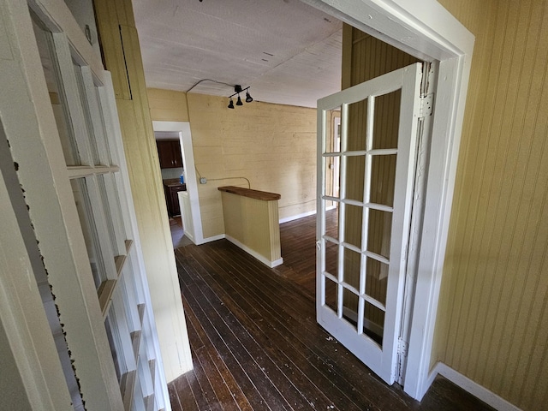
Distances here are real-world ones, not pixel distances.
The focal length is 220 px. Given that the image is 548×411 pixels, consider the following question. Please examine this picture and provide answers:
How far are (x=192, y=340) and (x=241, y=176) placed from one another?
2.87 meters

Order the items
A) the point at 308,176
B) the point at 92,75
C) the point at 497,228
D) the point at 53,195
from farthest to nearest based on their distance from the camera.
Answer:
the point at 308,176, the point at 497,228, the point at 92,75, the point at 53,195

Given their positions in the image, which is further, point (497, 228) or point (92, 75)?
point (497, 228)

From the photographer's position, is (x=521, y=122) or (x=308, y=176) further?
(x=308, y=176)

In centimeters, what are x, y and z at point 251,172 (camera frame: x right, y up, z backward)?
(-45, 65, -432)

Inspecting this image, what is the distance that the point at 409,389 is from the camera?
54.4 inches

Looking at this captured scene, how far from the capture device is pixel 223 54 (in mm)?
2145

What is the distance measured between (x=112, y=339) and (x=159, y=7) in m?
1.90

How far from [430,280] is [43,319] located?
4.90 ft

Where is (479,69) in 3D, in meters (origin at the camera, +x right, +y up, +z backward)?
(1.02, 0.68, -1.09)

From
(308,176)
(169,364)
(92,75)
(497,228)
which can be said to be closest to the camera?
(92,75)

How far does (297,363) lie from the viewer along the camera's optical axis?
163 cm

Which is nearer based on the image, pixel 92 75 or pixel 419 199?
pixel 92 75

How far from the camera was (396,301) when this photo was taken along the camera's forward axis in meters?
1.31

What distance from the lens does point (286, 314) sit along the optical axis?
2.14 m

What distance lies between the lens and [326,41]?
198 cm

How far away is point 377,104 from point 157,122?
2.98 m

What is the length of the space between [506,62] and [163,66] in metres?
2.78

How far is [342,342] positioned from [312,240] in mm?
2234

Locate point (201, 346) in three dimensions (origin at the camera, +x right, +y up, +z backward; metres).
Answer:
(-0.61, -1.19, -1.84)

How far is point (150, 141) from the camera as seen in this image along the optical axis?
1.21 m

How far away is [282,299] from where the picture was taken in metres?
2.37

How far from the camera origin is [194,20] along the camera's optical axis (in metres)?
1.59
